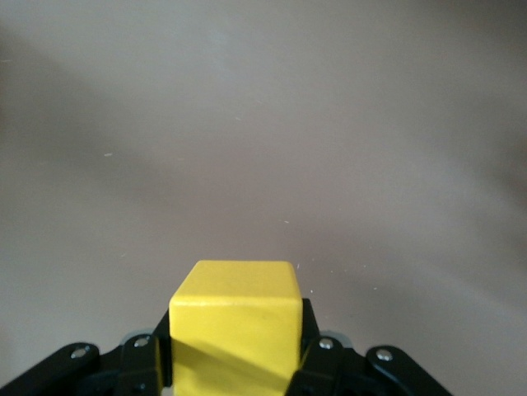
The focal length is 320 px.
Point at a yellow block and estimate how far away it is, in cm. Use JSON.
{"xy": [235, 309], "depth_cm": 12.1}
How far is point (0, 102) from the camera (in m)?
0.44
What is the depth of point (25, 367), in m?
0.53
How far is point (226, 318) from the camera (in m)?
0.12
